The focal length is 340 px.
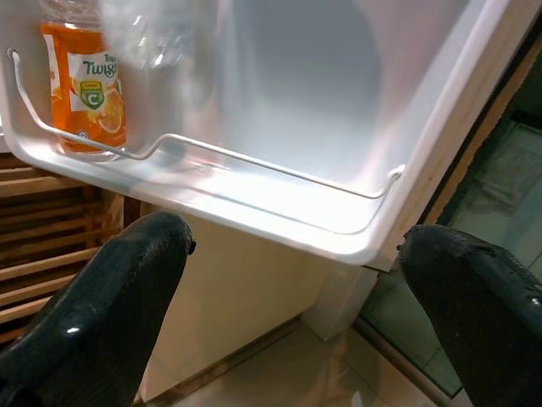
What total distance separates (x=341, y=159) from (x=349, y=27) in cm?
10.6

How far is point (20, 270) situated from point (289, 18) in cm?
48.7

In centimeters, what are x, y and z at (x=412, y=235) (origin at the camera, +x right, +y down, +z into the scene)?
(4.0, 1.0, 9.7)

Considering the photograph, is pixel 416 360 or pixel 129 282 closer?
pixel 129 282

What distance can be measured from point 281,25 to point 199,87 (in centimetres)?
8.3

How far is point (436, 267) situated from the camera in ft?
0.275

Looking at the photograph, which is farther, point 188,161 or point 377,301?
point 377,301

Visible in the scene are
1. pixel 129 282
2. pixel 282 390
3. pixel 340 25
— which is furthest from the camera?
pixel 282 390

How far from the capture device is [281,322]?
912 mm

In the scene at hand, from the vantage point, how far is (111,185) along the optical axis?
0.288 meters

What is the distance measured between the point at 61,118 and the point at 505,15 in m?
0.319

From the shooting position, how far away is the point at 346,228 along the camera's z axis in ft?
0.917

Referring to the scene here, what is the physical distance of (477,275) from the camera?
0.228ft

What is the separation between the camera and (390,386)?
91.4cm

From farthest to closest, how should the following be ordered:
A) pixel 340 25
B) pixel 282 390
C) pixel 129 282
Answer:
pixel 282 390
pixel 340 25
pixel 129 282

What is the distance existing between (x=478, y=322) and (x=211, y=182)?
0.250m

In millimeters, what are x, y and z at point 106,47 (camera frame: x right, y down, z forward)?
(-118, -110, 247)

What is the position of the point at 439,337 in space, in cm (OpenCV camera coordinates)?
(4.3, 3.4, 8.6)

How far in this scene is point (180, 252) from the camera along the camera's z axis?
0.096 m

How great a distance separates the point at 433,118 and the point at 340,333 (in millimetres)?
900

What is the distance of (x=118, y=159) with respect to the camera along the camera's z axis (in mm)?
285

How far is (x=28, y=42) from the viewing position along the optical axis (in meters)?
0.253

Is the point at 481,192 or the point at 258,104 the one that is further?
the point at 481,192
